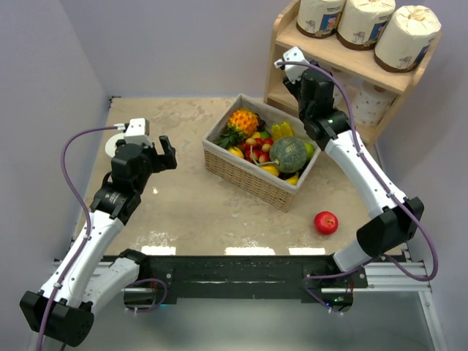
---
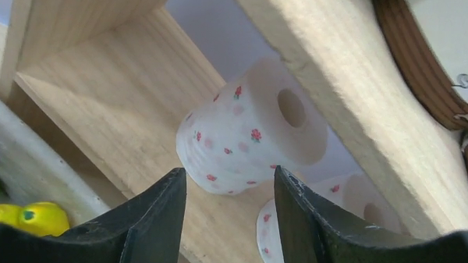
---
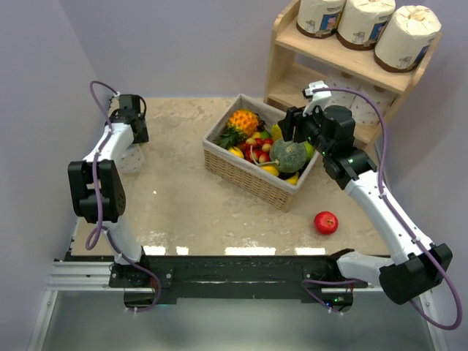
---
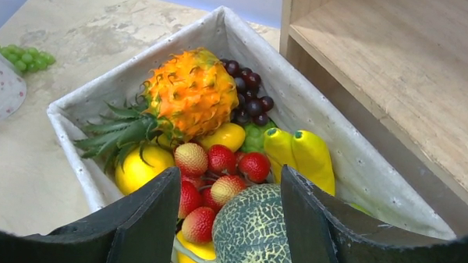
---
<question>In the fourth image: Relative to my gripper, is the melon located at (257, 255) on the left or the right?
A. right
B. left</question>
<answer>A. right</answer>
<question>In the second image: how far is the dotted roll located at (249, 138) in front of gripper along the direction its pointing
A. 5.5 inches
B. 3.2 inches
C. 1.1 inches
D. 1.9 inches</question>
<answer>B. 3.2 inches</answer>
